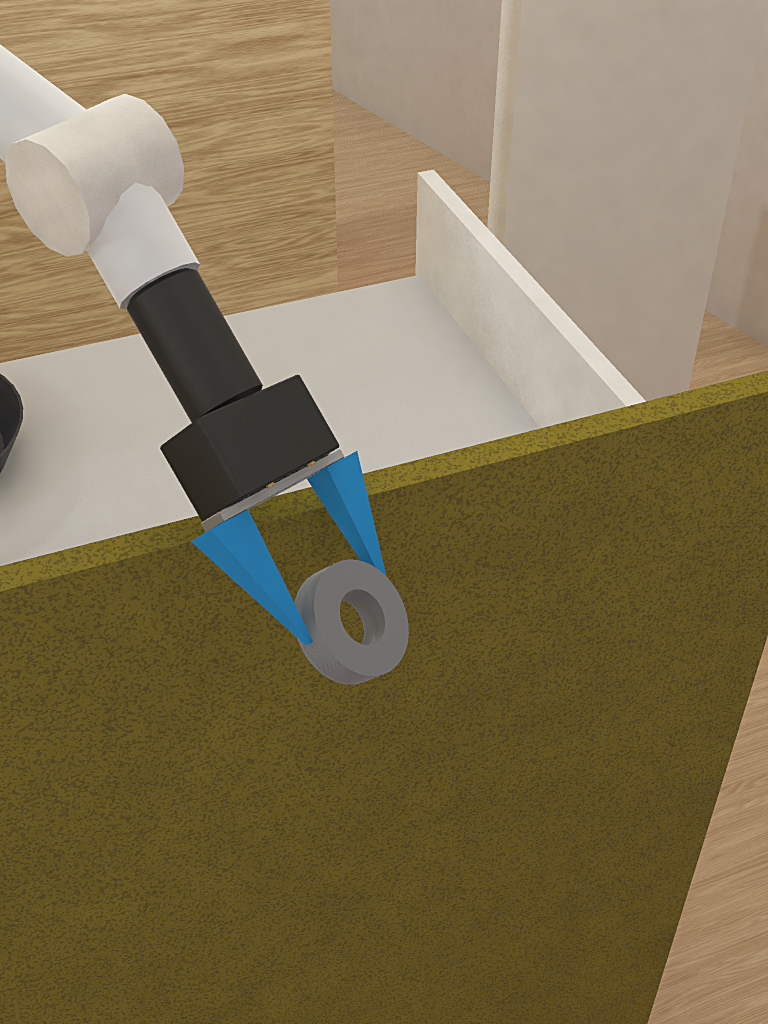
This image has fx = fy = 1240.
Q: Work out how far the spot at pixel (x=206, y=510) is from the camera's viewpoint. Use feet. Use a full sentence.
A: The distance between the lens and the spot at pixel (x=206, y=510) is 2.2 feet.
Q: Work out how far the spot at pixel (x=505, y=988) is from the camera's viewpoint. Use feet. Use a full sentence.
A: The distance between the lens and the spot at pixel (x=505, y=988) is 4.1 feet.
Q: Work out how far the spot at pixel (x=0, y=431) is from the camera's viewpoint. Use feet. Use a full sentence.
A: The distance between the lens and the spot at pixel (x=0, y=431) is 4.2 feet.
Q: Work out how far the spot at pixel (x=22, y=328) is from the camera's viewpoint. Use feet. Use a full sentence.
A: The distance between the lens and the spot at pixel (x=22, y=328) is 5.7 feet.
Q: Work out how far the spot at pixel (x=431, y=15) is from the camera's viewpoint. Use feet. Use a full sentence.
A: The distance between the lens and the spot at pixel (x=431, y=15) is 10.8 feet.
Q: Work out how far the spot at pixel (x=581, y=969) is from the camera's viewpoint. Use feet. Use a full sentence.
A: The distance between the lens and the spot at pixel (x=581, y=969) is 4.2 feet.
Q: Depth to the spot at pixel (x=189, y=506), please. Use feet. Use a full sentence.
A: From the viewpoint of this photo, the spot at pixel (x=189, y=506) is 3.9 feet away.
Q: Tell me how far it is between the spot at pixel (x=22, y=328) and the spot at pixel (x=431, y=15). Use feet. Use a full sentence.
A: A string stretched from the spot at pixel (x=22, y=328) to the spot at pixel (x=431, y=15) would measure 6.5 feet.
